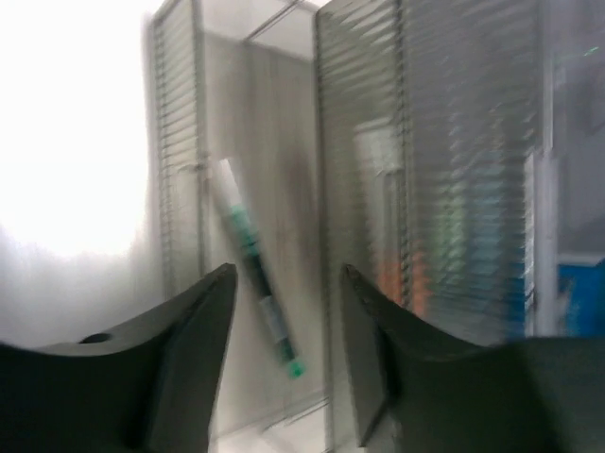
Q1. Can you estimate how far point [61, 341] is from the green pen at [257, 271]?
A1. 10.7 cm

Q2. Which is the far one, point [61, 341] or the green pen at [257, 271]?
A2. the green pen at [257, 271]

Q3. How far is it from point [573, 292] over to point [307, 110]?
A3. 18.5 cm

